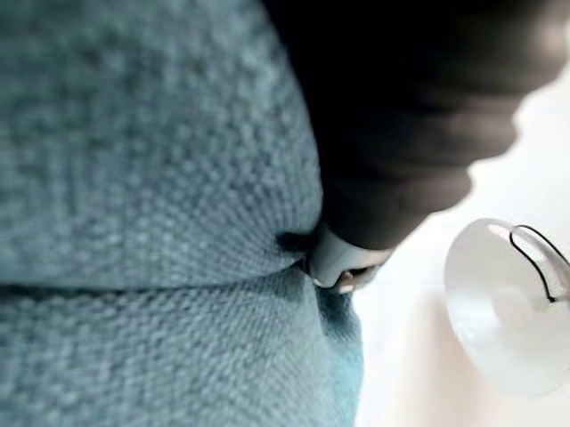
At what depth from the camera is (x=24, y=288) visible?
0.053m

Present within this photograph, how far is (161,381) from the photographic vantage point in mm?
61

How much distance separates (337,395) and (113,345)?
10.7 centimetres

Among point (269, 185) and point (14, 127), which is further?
point (269, 185)

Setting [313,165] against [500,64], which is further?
[313,165]

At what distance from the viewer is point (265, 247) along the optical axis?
75mm

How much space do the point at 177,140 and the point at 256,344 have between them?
6.1cm

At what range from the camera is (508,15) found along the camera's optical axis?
0.040 metres

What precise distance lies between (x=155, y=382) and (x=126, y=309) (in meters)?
0.018

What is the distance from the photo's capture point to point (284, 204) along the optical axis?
0.226 feet

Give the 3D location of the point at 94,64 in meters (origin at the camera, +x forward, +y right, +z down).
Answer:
(0.041, -0.030, -0.024)

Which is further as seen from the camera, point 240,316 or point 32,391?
point 240,316

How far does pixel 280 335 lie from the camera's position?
0.088 meters

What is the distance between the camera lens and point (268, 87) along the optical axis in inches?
2.14

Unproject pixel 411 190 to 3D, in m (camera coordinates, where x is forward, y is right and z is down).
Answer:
(0.062, 0.027, -0.007)

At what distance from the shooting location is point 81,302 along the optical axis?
2.23 inches

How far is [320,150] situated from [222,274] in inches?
1.64

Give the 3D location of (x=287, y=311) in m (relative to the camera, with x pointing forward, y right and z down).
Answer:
(0.091, -0.002, 0.031)

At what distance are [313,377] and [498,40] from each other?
4.39 inches

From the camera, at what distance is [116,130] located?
0.046 metres

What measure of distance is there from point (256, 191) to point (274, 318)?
45mm
